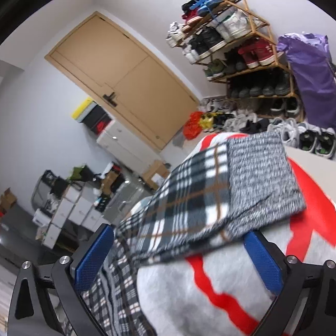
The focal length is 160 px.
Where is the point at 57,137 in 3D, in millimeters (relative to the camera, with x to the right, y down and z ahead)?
(-1254, -363, 1488)

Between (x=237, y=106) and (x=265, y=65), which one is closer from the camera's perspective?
(x=265, y=65)

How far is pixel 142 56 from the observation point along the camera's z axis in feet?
5.049

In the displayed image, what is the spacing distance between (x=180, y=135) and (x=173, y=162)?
0.473m

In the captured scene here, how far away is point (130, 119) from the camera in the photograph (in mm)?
1725

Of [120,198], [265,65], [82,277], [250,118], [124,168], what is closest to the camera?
[82,277]

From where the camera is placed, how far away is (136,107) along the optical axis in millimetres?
1709

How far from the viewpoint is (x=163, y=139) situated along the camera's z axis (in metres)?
1.927

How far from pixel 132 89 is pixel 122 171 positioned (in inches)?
37.16

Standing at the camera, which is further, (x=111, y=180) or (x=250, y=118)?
(x=111, y=180)

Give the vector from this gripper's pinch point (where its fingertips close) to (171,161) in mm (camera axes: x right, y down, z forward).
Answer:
(24, -110, 1457)

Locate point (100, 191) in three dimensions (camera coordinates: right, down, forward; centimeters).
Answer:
(-60.5, 19.8, 132.9)

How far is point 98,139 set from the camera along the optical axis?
1280 millimetres

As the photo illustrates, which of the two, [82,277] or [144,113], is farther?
[144,113]

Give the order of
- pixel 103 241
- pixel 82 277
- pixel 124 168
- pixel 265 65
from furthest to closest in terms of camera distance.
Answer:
pixel 124 168 > pixel 265 65 > pixel 103 241 > pixel 82 277

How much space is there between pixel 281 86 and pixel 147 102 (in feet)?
4.620

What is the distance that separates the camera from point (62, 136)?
1504 millimetres

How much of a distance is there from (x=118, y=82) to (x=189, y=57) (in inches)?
37.87

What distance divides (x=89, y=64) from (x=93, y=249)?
1.985 m

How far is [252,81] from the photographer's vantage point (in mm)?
829

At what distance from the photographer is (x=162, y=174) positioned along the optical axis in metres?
1.354

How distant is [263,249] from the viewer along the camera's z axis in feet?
0.239

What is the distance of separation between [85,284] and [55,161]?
1964 millimetres

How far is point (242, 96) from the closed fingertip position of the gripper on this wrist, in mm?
1081

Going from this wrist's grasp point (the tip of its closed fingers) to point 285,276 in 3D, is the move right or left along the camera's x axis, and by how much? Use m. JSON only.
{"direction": "right", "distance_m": 0.045}

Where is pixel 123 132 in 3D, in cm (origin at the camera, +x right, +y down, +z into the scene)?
(-37.7, -30.7, 130.2)

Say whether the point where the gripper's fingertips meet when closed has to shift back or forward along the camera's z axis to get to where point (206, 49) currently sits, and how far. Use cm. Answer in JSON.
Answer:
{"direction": "forward", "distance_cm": 60.3}
